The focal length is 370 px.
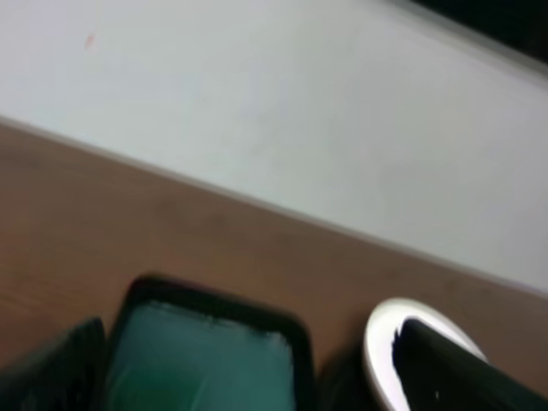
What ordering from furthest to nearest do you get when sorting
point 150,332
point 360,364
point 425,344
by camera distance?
point 360,364 → point 150,332 → point 425,344

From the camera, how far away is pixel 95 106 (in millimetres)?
560

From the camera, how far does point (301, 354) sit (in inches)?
14.75

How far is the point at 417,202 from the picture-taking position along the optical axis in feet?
2.280

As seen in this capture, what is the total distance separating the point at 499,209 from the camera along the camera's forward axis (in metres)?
0.717

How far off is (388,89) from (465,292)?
0.390 m

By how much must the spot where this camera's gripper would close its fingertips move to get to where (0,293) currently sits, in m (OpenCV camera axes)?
(-0.243, 0.047, 0.226)

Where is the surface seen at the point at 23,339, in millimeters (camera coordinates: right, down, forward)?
(-212, 114, 298)

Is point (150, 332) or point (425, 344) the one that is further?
point (150, 332)

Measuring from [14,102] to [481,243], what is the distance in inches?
34.23

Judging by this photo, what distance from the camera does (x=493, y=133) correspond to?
2.104 feet

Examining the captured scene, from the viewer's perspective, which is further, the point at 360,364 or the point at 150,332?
the point at 360,364

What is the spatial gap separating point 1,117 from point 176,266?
394 millimetres

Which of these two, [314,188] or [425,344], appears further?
[314,188]

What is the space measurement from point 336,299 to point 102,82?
46.9 centimetres

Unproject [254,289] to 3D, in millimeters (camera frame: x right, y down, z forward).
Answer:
(-26, 106, 470)

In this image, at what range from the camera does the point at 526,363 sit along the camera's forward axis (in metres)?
0.577

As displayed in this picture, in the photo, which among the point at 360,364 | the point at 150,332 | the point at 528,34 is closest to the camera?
the point at 150,332

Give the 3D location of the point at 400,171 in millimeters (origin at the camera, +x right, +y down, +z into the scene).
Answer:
(218, -59, 660)

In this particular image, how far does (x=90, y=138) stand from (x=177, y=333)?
1.263 feet

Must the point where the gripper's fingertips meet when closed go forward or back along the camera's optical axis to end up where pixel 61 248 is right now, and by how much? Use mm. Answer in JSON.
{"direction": "forward", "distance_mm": 299}

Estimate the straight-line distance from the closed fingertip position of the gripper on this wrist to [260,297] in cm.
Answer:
37.7

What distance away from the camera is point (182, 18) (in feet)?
1.681

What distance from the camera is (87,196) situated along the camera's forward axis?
48.4 cm

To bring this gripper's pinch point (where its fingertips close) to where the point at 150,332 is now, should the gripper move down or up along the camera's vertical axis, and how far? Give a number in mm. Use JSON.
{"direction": "down", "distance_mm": 87}

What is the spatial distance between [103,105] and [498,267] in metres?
0.814

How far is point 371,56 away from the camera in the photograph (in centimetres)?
56.4
